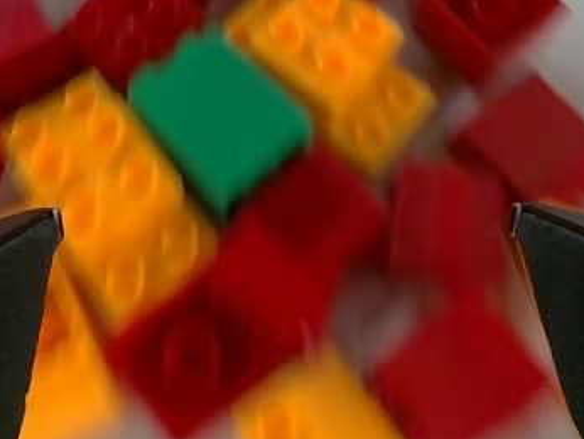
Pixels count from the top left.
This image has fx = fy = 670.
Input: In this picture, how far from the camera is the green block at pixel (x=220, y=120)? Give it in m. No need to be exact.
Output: 0.16
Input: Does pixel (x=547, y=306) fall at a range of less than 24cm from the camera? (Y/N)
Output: Y
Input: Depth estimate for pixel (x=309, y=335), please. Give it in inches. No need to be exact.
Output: 6
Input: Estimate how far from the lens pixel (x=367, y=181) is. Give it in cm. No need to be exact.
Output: 18
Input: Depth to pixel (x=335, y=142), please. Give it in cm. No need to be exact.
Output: 17
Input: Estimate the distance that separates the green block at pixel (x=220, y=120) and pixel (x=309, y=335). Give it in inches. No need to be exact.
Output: 2
